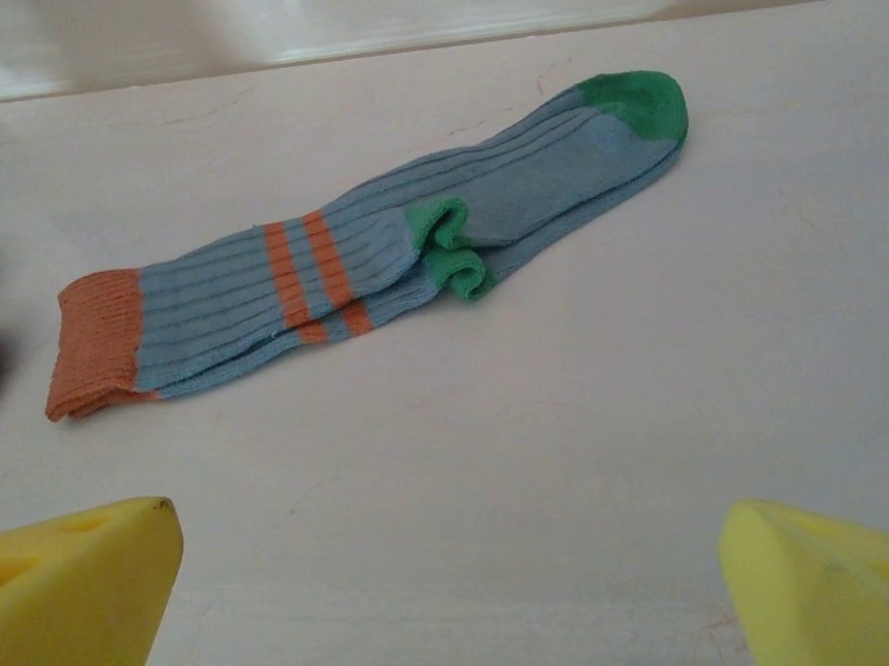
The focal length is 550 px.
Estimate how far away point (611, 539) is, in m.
0.16
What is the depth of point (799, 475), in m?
0.16
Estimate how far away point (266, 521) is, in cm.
18.2
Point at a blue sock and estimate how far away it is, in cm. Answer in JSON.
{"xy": [374, 264], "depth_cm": 23.4}
